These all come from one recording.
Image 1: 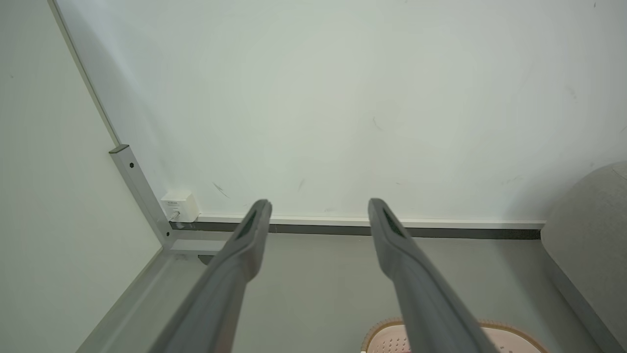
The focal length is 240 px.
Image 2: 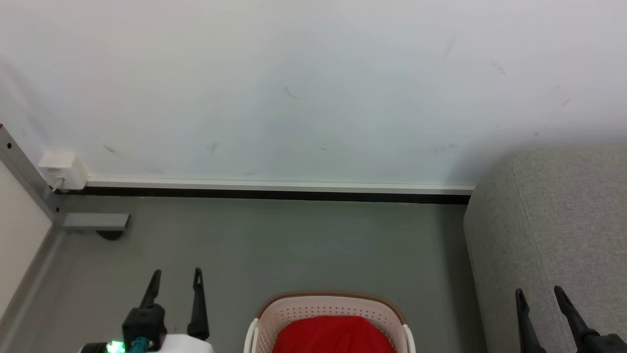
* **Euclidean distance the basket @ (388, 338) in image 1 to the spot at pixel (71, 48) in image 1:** 751 millimeters
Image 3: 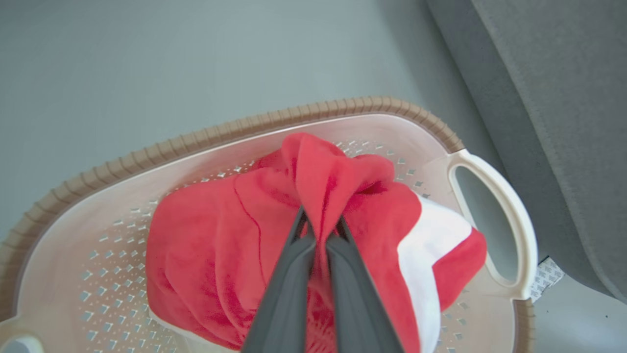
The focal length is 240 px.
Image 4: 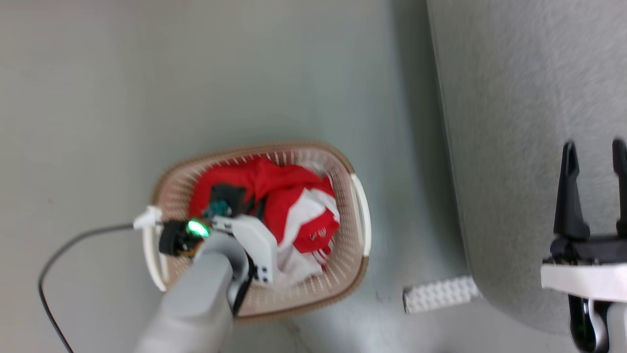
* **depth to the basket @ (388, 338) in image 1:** 376 millimeters
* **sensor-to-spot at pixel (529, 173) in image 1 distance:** 579 millimeters
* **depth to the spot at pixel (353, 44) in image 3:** 337 millimeters
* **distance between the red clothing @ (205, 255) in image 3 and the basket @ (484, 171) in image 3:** 174 millimeters
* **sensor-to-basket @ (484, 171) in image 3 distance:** 154 millimeters
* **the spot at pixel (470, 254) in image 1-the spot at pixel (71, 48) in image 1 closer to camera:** the spot at pixel (71, 48) in image 1
